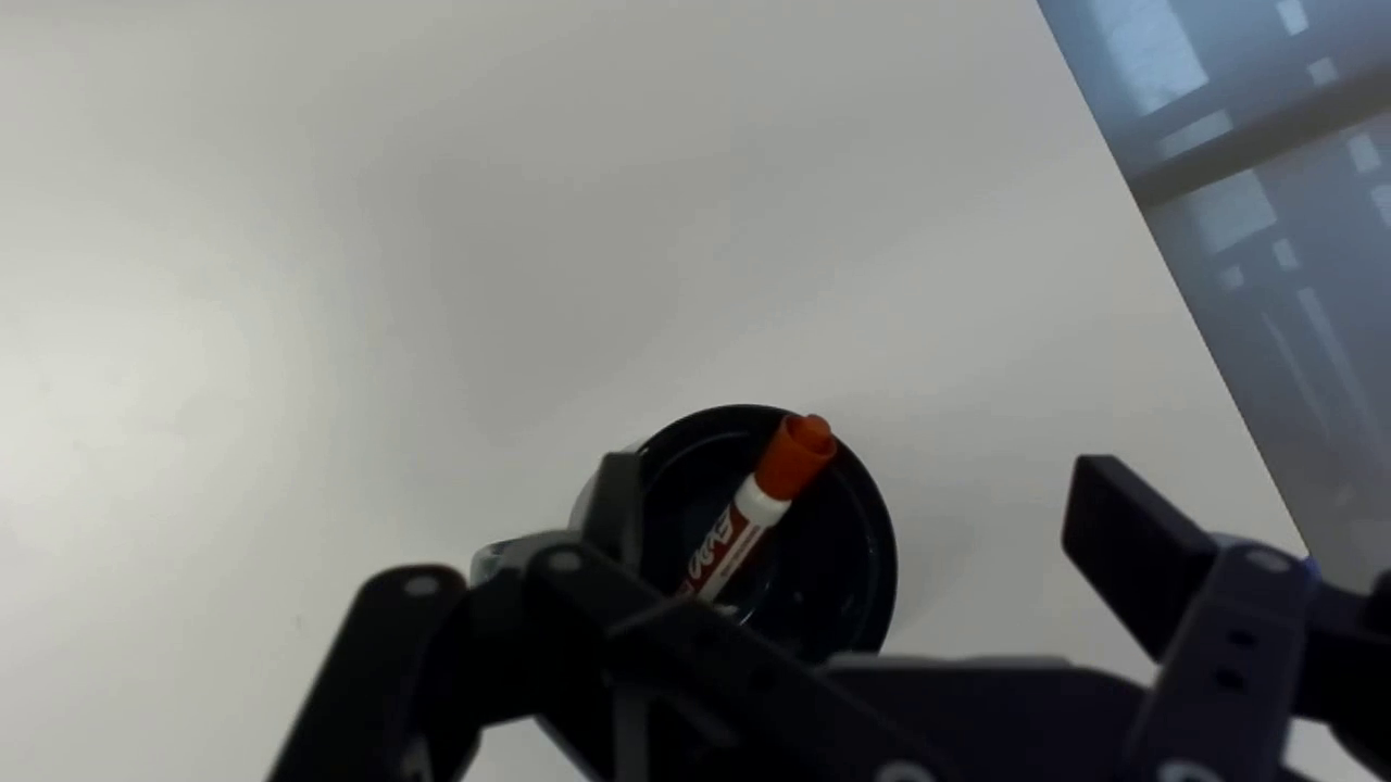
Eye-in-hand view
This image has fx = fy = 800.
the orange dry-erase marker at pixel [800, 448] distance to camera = 0.238 m
